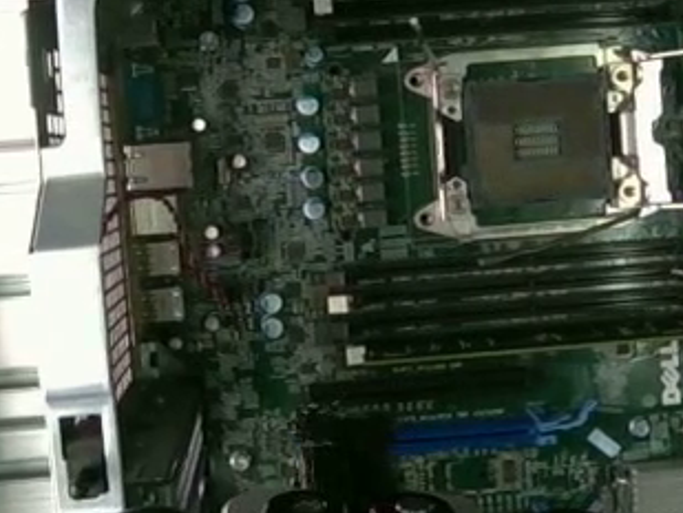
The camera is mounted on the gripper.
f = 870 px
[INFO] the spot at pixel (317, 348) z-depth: 35.6 centimeters.
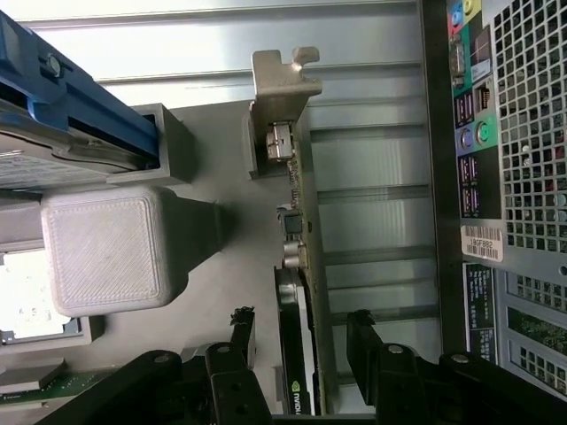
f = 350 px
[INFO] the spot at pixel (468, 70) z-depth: 18.9 centimeters.
